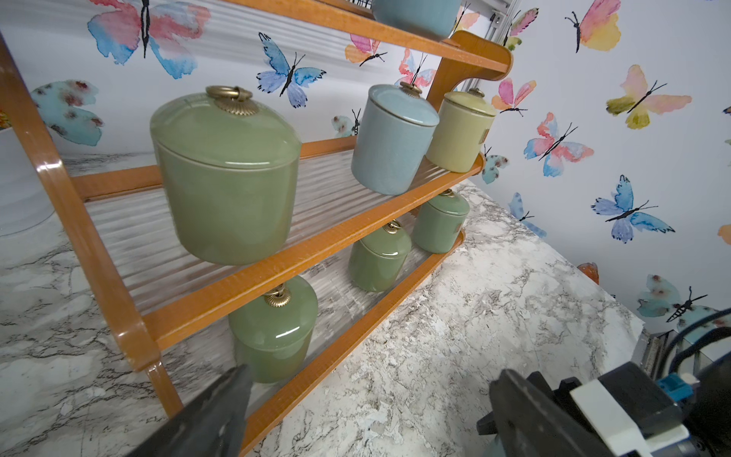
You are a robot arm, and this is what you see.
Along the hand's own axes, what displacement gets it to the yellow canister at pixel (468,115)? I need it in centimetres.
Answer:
Right 13.4 cm, up 6.4 cm and forward 31.1 cm
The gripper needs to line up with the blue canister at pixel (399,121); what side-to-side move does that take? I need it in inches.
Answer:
Right 1.2 in
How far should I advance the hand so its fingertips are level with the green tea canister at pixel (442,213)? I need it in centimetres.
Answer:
30.9 cm
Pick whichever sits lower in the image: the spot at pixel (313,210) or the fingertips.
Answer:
The fingertips
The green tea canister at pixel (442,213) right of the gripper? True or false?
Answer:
True
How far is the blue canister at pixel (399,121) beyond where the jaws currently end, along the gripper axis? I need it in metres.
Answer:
0.198 m
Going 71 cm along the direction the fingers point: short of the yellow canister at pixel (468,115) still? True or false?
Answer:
False
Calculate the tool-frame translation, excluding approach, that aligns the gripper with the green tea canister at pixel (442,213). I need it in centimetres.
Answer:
Right 11.6 cm and down 6.8 cm
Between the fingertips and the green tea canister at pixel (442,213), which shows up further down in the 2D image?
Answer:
The fingertips
